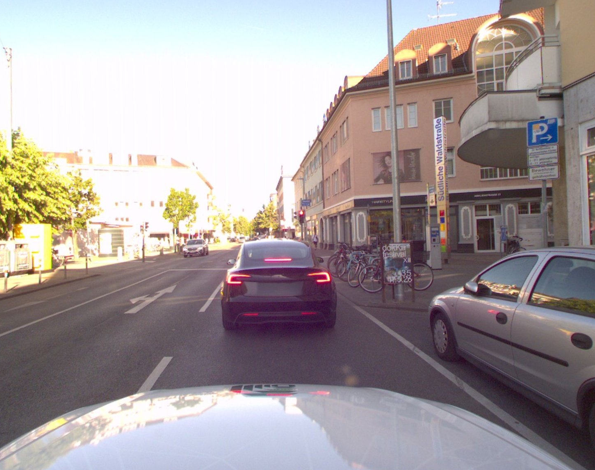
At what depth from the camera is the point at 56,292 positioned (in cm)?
1230

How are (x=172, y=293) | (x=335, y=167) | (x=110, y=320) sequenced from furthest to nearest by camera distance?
1. (x=335, y=167)
2. (x=172, y=293)
3. (x=110, y=320)

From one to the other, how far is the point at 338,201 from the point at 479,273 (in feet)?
95.4

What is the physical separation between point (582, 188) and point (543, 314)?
710 cm

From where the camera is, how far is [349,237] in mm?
30602

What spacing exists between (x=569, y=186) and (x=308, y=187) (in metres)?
42.8

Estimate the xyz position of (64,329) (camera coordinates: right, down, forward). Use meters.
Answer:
(-4.07, 1.61, 6.51)

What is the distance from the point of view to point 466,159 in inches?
524

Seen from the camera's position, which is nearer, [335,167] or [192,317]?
[192,317]

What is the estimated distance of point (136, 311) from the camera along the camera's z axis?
7.98 meters

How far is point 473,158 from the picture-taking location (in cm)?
1329

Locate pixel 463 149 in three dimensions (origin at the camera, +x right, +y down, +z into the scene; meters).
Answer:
(4.50, -2.35, 11.58)

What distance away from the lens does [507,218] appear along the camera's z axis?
83.7 ft

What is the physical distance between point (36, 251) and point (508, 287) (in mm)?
20587

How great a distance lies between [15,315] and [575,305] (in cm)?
974

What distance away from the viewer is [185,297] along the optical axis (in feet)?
31.8

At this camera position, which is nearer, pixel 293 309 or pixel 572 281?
pixel 572 281

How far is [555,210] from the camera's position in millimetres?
11583

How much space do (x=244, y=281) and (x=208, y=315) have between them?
2227mm

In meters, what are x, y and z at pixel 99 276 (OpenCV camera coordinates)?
(-9.32, 1.92, 17.66)

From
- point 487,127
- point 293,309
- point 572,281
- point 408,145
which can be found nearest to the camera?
point 572,281

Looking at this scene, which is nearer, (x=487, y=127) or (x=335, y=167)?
(x=487, y=127)

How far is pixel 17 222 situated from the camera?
18.8m
